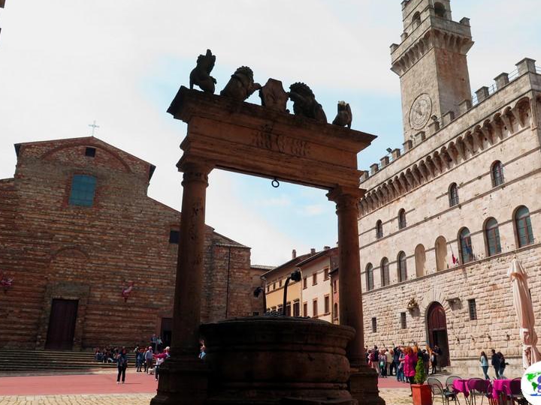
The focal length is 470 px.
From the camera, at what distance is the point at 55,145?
31.8 m

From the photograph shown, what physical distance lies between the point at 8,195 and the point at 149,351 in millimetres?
14250

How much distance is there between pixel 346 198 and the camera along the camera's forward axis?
8.80 m

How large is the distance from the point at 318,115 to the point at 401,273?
21.5 meters

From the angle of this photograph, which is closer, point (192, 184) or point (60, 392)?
point (192, 184)

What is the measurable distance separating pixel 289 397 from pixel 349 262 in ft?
10.8

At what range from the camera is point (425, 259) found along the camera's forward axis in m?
26.3

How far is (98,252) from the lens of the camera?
99.3ft

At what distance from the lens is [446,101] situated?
2985 cm

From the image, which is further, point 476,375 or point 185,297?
point 476,375

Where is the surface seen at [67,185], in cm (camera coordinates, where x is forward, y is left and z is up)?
(3114, 1350, 113)

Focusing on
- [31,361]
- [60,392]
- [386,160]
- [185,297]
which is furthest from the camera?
[386,160]

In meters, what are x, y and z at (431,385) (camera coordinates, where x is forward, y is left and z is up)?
(12.28, -4.25, -4.84)

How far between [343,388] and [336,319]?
2961 cm

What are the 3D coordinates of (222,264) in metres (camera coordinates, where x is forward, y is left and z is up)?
(31.98, 3.26, -4.23)

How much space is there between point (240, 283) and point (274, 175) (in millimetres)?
24531

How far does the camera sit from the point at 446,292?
24.1 metres

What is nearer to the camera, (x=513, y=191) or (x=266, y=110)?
(x=266, y=110)

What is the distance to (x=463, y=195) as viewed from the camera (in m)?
23.9

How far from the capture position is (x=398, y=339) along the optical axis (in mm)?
27283

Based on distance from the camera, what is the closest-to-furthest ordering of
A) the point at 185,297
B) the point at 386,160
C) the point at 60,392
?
the point at 185,297 → the point at 60,392 → the point at 386,160

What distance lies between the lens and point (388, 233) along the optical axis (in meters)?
29.8

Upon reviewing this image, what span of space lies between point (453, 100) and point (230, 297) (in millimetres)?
19660
